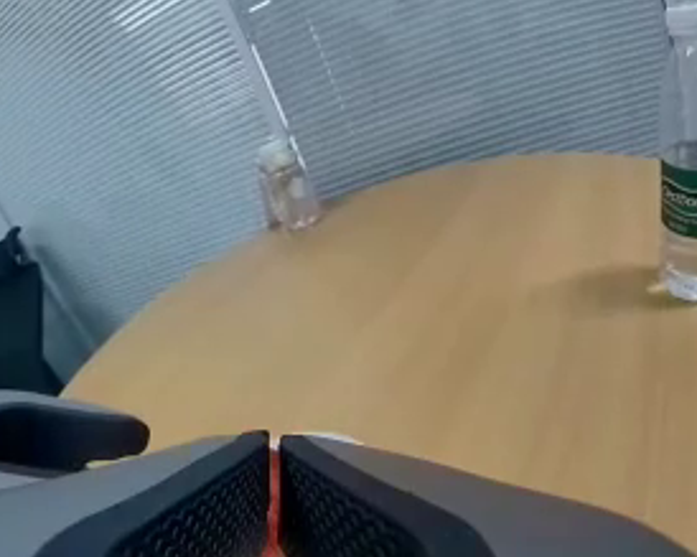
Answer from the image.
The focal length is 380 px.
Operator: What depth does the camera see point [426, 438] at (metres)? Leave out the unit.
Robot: 0.277
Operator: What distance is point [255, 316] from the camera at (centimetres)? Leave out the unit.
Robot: 51.5
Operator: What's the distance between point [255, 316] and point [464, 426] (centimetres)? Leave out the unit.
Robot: 32.4
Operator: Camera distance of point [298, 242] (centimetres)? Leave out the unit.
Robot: 70.2
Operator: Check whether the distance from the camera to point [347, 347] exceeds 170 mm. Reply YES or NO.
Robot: YES
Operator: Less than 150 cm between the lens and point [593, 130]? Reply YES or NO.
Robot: YES
